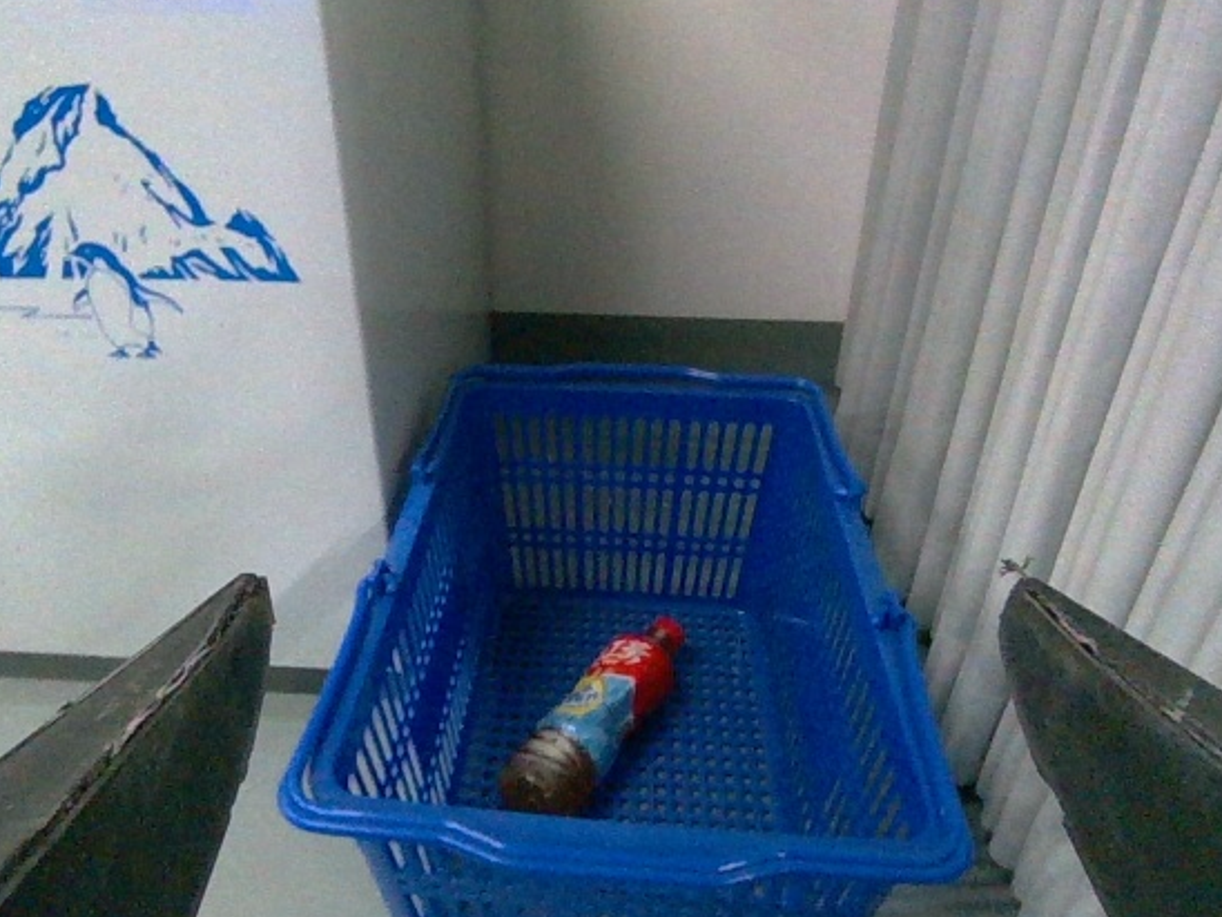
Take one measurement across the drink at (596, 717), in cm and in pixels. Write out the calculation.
True span ≈ 5.4 cm
Opposite edges: (568, 696), (623, 738)
Span in pixels = √((623 - 568)² + (738 - 696)²) = 69 px
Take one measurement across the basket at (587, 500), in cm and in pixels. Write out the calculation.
True span ≈ 32.4 cm
Opposite edges: (342, 650), (915, 650)
Span in pixels = 915 - 342 = 573 px
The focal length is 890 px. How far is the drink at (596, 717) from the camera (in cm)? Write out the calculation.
Distance = focal length × true span / span in pixels = 890 × 5.4 / 69 = 69.7 cm
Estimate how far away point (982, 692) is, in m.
0.671
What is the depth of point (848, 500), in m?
0.595
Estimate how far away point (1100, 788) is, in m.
0.084
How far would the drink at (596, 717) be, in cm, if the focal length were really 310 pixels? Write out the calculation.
Distance = focal length × true span / span in pixels = 310 × 5.4 / 69 = 24.3 cm
